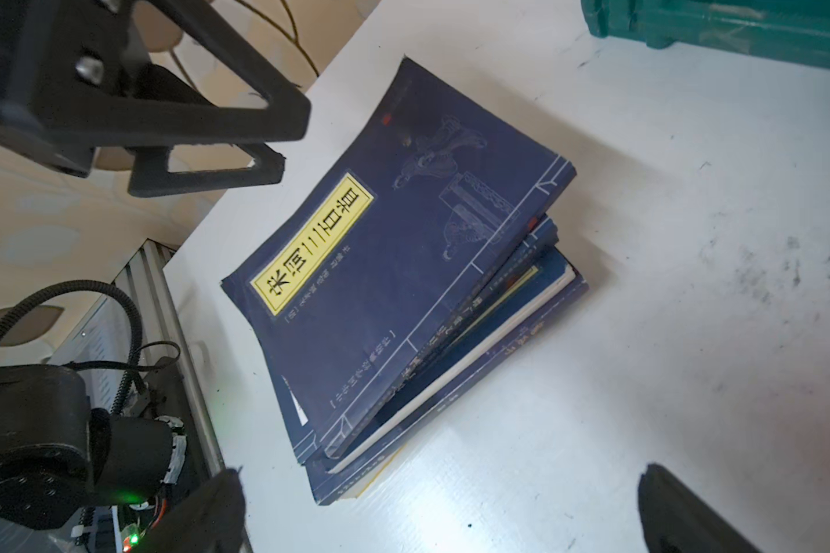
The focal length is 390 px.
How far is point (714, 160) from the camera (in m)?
0.235
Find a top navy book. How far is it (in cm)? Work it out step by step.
Position in the image: (402, 232)
Edges: (279, 375), (491, 114)
Span in pixels = √((491 − 279)² + (375 − 114)²) = 336 px
Actual span ≈ 18.5 cm
Depth = focal length × actual span ÷ span in pixels = 390 × 18.5 ÷ 336 = 21.5 cm
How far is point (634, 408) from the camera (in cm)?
20.8
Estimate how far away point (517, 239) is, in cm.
19.9
